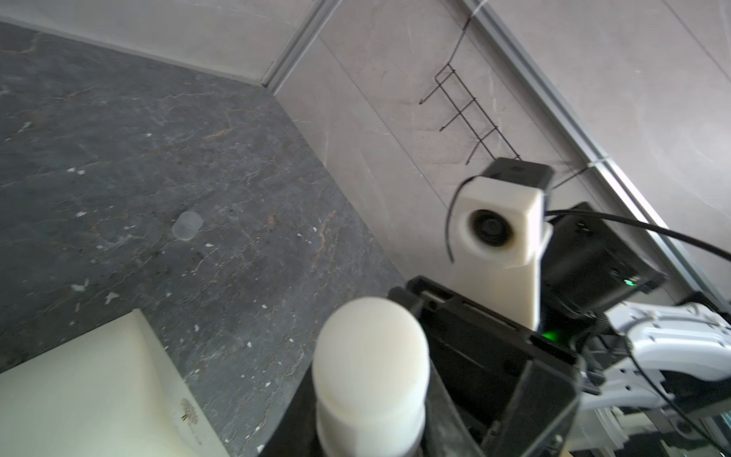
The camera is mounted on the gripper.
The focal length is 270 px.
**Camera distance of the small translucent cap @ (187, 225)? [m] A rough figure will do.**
0.33 meters

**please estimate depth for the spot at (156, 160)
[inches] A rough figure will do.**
15 inches

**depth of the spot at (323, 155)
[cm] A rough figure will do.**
77 centimeters

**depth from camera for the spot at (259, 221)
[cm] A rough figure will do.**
45 centimeters

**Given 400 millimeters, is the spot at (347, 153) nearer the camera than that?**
no

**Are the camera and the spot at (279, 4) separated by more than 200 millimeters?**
yes

